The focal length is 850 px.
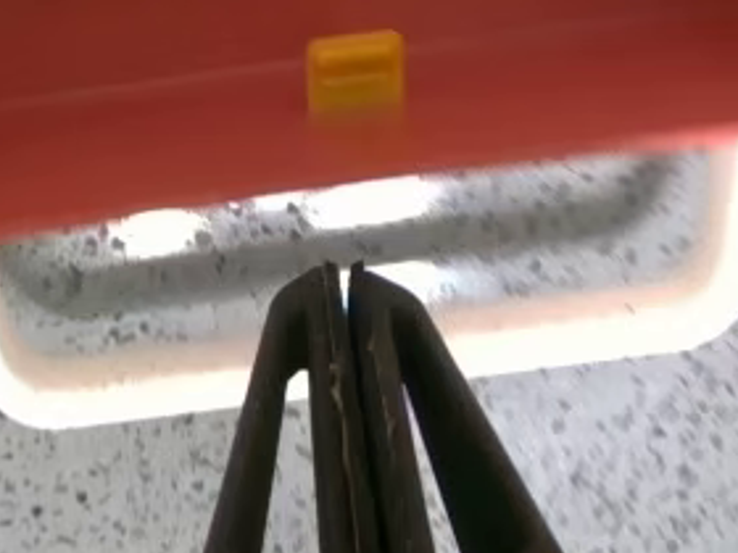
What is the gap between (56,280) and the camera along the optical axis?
0.584 ft

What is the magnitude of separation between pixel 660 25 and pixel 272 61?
0.075 meters

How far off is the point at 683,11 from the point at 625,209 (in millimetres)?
41

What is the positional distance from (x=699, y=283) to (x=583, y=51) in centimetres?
4.9

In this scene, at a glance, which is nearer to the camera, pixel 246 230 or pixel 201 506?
pixel 246 230

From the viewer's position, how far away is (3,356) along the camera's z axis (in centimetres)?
15.0

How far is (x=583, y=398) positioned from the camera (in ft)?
0.704

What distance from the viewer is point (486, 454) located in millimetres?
88

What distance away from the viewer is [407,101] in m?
0.140

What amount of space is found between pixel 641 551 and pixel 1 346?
18.0cm

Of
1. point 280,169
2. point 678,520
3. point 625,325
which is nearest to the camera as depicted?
point 280,169

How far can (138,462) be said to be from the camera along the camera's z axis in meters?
0.201

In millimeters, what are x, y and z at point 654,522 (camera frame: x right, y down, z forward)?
(77, 67, 236)

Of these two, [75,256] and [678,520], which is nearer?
[75,256]

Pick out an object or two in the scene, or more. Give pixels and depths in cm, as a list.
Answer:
- white loop handle (77,380): 15.7 cm

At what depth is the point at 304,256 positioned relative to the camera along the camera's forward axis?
18.6cm

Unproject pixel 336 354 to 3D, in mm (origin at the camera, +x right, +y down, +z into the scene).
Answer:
(-4, 9, 101)

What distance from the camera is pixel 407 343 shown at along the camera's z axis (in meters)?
0.104
